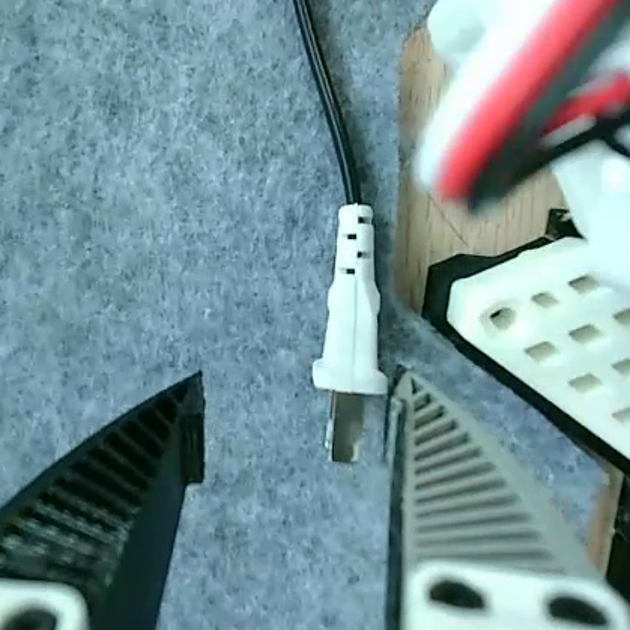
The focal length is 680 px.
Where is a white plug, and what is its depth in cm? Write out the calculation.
Pixel: (348, 370)
Edge pixels: (350, 205), (350, 393)
Size in the image = 393 - 205 = 188 px
True size: about 3.8 cm
Depth = focal length * true size / size in the image = 680 * 3.8 / 188 = 13.7 cm
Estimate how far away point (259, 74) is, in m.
0.143
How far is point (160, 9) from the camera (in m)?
0.142
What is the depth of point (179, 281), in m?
0.154
